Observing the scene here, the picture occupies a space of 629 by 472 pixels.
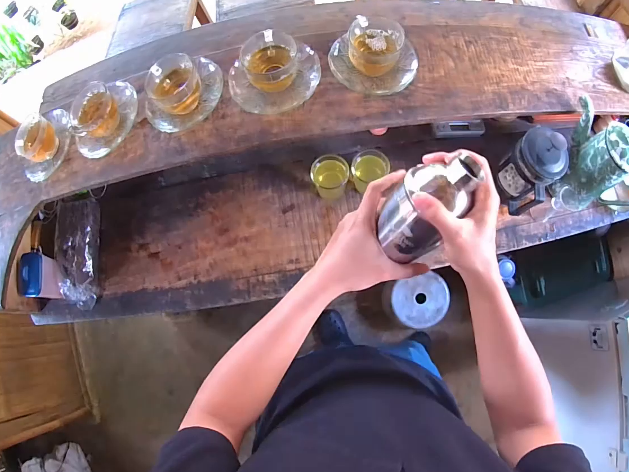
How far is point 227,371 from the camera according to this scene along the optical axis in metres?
0.367

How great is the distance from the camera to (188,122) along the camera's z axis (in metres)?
0.502

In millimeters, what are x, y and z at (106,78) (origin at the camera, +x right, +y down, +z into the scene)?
(-546, -373, 700)

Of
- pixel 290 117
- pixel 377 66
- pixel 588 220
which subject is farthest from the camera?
pixel 588 220

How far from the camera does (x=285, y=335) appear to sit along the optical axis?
383 millimetres

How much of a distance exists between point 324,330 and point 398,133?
933mm

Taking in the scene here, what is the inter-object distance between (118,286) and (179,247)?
0.161 metres

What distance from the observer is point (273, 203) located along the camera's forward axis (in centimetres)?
62.4

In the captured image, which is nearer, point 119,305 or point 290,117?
point 290,117

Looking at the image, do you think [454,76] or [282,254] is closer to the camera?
[454,76]

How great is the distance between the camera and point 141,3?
926 mm

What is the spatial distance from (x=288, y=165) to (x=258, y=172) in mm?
59

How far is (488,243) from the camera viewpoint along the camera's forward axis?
32.9cm

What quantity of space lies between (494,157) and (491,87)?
16.5 centimetres

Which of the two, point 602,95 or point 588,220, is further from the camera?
point 588,220

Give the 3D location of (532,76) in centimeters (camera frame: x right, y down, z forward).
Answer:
(37.9, -28.5, 48.3)

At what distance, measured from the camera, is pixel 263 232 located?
2.004 ft

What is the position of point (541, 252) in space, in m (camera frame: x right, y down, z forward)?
(0.836, 0.074, 1.099)

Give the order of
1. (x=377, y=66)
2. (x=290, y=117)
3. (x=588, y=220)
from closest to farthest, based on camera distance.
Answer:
(x=377, y=66) → (x=290, y=117) → (x=588, y=220)

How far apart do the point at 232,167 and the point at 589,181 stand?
677 millimetres

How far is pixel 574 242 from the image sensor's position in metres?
1.106

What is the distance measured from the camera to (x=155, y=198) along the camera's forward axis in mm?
642

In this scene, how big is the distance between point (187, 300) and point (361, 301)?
940 millimetres
